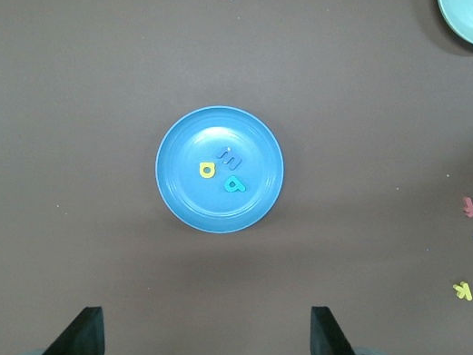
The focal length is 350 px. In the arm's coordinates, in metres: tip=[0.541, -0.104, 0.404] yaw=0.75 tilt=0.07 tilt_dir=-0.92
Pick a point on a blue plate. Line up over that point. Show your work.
Blue plate: pixel (219, 163)
Spot straight below the gripper: (226, 181)
Error right in the image ≈ -0.010 m
Error up in the image ≈ 0.027 m
Image right, in the arm's axes = (cos(yaw), sin(yaw)) = (cos(0.75), sin(0.75)) = (0.732, 0.682)
Image up, in the arm's axes = (-sin(yaw), cos(yaw)) = (-0.682, 0.732)
Move = error right × image right + error up × image up = -0.010 × (0.732, 0.682) + 0.027 × (-0.682, 0.732) = (-0.026, 0.013) m
Goal = tip + move = (0.541, -0.104) + (-0.026, 0.013) = (0.515, -0.091) m
Distance to move = √((-0.026)² + 0.013²) = 0.029 m
Already lined up (within 0.02 m)? 0.029 ≥ 0.02, so no
